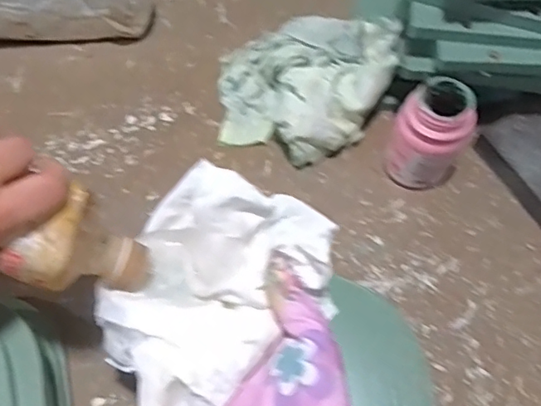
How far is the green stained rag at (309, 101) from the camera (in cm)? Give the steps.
Edges: (217, 80), (392, 80)
Actual size ≈ 15.7 cm
Size in pixels = 392 - 217 = 175 px
Focal length ≈ 550 px
Depth = focal length * actual size / size in pixels = 550 * 15.7 / 175 = 49.3 cm
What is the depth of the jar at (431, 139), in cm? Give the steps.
Edges: (462, 83), (396, 183)
Actual size ≈ 9.9 cm
Size in pixels = sqrt((462 - 396)^2 + (183 - 83)^2) = 120 px
Depth = focal length * actual size / size in pixels = 550 * 9.9 / 120 = 45.4 cm
